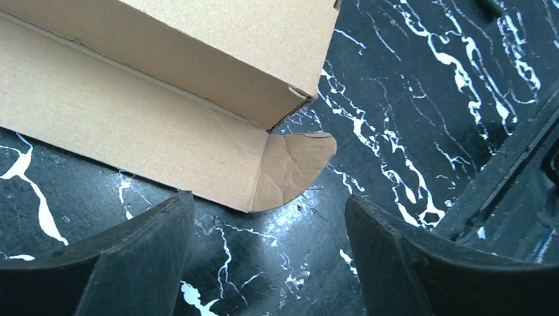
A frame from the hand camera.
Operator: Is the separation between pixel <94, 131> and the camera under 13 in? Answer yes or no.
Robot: yes
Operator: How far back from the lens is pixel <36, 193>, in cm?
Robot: Roughly 15.7 cm from the viewpoint.
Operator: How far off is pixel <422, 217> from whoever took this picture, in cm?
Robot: I'd estimate 25.3 cm.
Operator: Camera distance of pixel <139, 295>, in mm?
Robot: 86 mm or so.
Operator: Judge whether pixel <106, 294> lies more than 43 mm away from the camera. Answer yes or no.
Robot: yes
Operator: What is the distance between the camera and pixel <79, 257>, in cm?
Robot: Somewhere near 6.8 cm.
